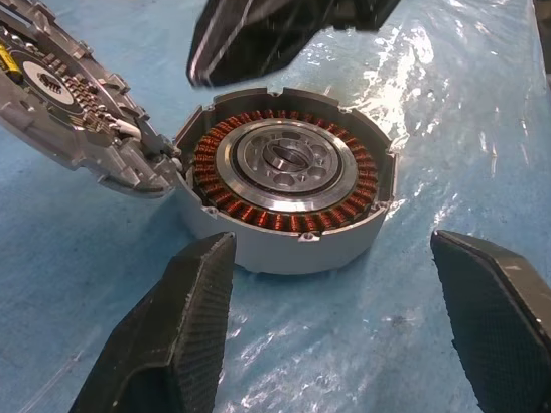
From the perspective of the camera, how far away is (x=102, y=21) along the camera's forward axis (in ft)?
0.98

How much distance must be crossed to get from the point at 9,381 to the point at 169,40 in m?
0.24

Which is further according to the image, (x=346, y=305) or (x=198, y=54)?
(x=346, y=305)

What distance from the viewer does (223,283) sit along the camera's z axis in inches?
3.71

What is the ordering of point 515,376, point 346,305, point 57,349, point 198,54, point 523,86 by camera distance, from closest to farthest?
1. point 515,376
2. point 198,54
3. point 57,349
4. point 346,305
5. point 523,86

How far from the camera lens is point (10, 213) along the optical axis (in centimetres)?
16.5

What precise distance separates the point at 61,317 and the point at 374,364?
0.11 meters

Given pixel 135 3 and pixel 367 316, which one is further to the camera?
pixel 135 3

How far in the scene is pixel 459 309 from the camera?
0.09m

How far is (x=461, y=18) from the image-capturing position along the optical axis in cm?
39.9

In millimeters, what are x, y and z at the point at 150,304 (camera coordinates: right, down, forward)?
(-22, 18, 71)

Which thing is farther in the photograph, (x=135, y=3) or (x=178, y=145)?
(x=135, y=3)

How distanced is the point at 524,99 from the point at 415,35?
11.3 centimetres

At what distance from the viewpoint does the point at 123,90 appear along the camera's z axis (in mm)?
159

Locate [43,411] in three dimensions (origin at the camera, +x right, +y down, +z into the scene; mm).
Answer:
(-67, 60, 115)

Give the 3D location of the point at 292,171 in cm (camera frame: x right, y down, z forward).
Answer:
(0.7, -1.4, 15.7)

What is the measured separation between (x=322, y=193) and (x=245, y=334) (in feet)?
0.19

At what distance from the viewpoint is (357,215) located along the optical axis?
150mm

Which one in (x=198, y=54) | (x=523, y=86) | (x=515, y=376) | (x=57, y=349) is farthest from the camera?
(x=523, y=86)

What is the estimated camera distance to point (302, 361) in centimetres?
13.2

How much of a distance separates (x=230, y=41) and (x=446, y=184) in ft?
0.48

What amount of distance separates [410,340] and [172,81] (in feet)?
0.66

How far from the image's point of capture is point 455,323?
95mm
